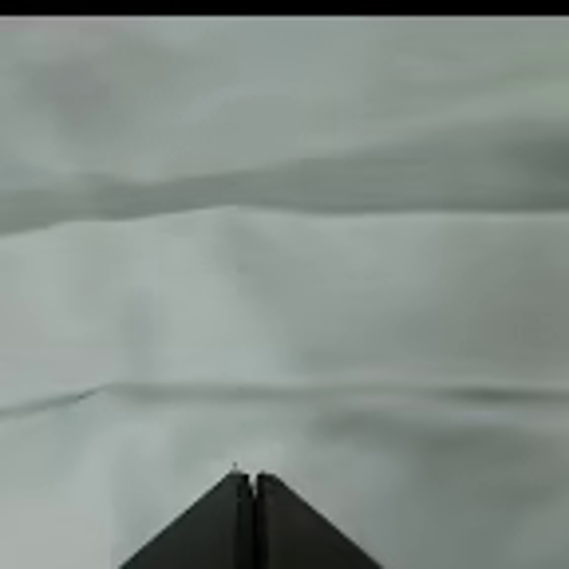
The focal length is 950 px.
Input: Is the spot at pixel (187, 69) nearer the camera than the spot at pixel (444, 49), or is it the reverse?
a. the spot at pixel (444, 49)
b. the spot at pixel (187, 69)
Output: b
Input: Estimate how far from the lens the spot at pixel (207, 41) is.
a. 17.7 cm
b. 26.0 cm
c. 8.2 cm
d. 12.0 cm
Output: b
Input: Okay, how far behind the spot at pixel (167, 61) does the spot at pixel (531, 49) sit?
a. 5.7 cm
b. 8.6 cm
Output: b
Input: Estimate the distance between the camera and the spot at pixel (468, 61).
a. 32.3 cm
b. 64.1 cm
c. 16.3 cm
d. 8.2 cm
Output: a
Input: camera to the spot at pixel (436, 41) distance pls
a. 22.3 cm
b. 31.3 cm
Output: b
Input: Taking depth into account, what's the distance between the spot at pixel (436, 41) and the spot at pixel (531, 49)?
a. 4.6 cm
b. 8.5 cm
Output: a
